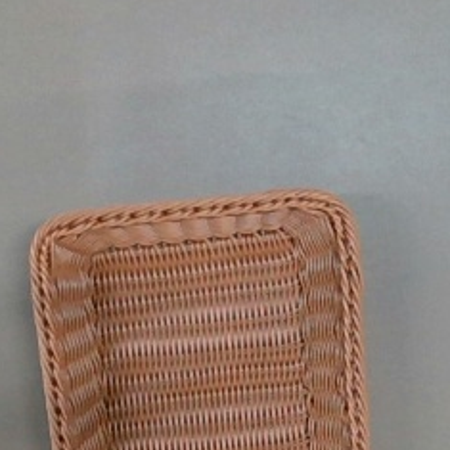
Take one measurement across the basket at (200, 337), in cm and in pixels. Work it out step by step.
Physical span ≈ 24.4 cm
Opposite edges: (50, 428), (364, 396)
Span in pixels = √((364 - 50)² + (428 - 396)²) = 316 px
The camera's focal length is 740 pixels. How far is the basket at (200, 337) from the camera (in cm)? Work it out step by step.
Depth = focal length × physical span / span in pixels = 740 × 24.4 / 316 = 57.1 cm
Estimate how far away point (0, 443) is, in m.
0.633
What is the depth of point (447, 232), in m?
0.614
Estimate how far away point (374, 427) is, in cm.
63.6
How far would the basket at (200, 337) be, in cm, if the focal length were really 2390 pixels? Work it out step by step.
Depth = focal length × physical span / span in pixels = 2390 × 24.4 / 316 = 184.5 cm
